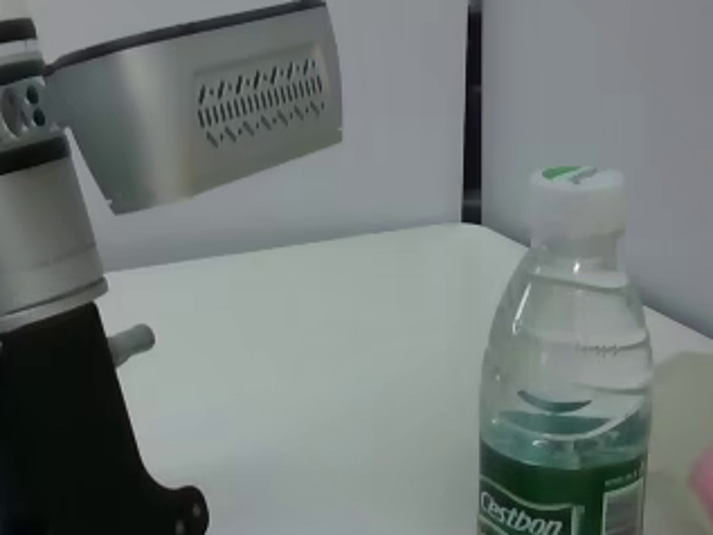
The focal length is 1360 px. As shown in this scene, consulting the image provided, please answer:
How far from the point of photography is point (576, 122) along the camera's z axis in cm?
93.9

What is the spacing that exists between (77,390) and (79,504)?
35 mm

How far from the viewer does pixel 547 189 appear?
0.460 meters

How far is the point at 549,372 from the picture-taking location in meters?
0.472

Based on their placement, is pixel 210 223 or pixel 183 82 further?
pixel 210 223

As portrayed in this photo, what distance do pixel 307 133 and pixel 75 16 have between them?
521 mm

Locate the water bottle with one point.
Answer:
(556, 439)

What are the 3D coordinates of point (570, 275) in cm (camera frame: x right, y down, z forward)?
(7.2, 0.3, 47.2)

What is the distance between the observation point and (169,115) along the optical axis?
399mm

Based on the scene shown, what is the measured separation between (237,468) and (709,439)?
22.0cm

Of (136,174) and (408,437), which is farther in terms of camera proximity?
(408,437)

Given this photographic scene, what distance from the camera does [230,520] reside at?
0.609 meters

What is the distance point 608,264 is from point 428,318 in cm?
39.7

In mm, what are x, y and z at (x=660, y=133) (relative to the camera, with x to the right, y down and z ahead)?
(183, -80, 855)

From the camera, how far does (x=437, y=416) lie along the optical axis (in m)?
0.722

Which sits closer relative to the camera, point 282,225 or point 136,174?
point 136,174

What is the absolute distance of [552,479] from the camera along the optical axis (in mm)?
475

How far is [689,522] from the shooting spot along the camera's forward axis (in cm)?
52.0
